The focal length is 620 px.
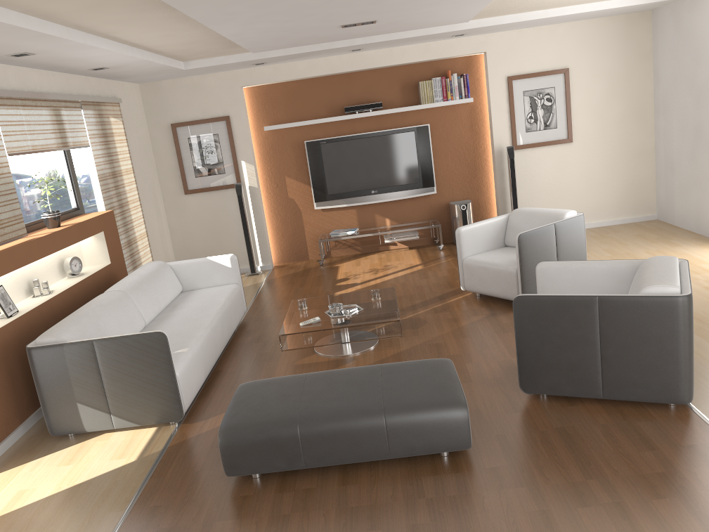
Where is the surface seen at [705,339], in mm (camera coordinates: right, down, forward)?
(2369, 497, 4196)

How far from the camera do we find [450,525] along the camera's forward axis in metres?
2.70

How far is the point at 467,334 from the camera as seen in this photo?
490 cm

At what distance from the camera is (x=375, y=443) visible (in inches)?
123

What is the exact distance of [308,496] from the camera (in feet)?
10.0

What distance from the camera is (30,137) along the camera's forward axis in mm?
4966

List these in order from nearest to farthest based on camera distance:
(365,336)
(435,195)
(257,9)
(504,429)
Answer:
(504,429) < (257,9) < (365,336) < (435,195)

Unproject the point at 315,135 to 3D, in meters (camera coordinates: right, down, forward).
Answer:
(-0.50, -1.66, 7.98)

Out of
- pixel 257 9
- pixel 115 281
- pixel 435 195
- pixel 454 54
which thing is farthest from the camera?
pixel 435 195

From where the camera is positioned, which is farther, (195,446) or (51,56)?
(51,56)

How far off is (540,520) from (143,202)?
594 centimetres

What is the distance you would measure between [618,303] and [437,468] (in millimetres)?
1294

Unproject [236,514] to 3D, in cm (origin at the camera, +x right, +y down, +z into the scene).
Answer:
(-57, 119, 299)

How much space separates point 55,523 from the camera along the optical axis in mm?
3128

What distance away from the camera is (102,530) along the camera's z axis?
3014 millimetres

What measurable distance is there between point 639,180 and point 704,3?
2.22 metres

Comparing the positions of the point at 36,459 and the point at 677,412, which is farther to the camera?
the point at 36,459

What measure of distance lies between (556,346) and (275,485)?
172 centimetres

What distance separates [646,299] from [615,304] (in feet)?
0.49

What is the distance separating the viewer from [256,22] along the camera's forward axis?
4.48 m

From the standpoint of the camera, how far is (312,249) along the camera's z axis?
8330mm

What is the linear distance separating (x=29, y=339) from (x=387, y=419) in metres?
2.84

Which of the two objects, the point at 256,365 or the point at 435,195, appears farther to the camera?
the point at 435,195
